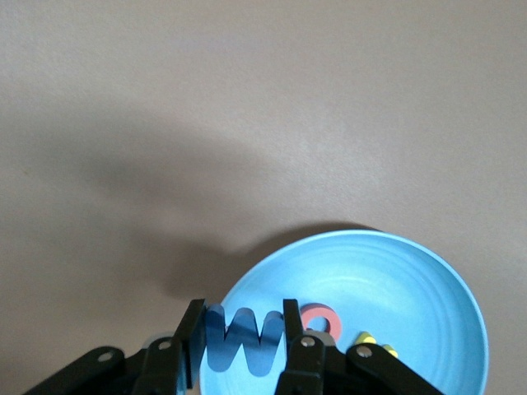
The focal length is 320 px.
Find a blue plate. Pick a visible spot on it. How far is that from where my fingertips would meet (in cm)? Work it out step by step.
Where the fingertips would meet: at (244, 314), depth ≈ 16.4 cm
Blue plate: at (389, 288), depth ≈ 22.7 cm
Forward = object depth − fingertip depth = 22.7 − 16.4 = 6.3 cm
Right of the fingertips ≈ 9.9 cm
Down from the fingertips ≈ 0.5 cm
Distance = √(forward² + right² + down²) = √(6.3² + 9.9² + 0.5²) = 11.7 cm
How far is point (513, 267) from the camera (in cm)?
23.7
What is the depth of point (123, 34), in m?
0.199
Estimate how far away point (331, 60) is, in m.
0.211
